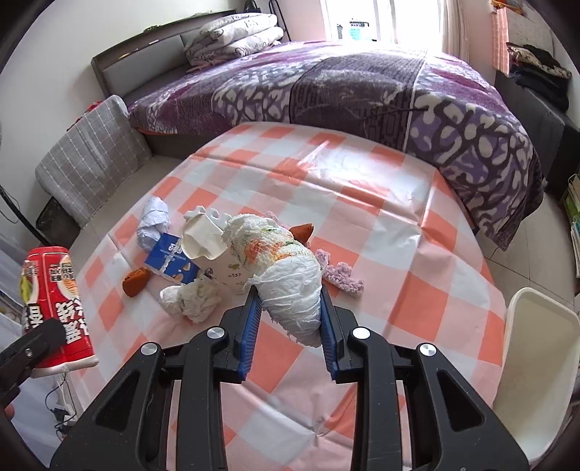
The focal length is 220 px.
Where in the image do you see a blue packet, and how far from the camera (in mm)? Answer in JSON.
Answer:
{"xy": [171, 256], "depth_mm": 255}

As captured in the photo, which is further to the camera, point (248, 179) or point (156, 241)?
point (248, 179)

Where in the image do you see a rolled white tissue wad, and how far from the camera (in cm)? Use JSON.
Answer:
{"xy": [283, 264], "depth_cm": 10.5}

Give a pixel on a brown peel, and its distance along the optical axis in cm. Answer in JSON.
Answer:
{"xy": [135, 280], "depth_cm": 24.2}

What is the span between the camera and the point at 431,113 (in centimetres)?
29.5

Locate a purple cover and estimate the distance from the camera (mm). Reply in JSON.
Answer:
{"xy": [362, 90], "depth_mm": 348}

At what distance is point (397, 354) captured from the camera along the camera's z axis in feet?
0.223

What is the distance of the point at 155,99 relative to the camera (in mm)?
821

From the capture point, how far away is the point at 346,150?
0.344 meters

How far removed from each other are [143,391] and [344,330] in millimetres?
77

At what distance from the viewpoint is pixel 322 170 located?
0.313 m

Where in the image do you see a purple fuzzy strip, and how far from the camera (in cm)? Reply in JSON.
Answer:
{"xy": [341, 275], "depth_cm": 21.6}

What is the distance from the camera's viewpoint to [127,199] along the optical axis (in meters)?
0.936

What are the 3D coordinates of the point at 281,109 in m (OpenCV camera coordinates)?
(-0.019, -0.294, 0.457)

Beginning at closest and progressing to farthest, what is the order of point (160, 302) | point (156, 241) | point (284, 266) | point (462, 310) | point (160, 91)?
point (284, 266)
point (462, 310)
point (160, 302)
point (156, 241)
point (160, 91)

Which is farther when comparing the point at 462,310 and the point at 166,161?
the point at 166,161

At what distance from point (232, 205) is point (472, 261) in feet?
1.110

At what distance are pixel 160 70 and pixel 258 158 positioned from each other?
167.1cm

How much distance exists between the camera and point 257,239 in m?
0.115

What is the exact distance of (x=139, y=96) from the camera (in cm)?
111.1

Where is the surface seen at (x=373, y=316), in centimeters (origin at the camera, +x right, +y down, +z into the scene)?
(7.8, 7.5, 18.9)

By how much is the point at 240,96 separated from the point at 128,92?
131.8 cm

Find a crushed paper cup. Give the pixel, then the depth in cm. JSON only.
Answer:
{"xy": [206, 247], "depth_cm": 17.2}
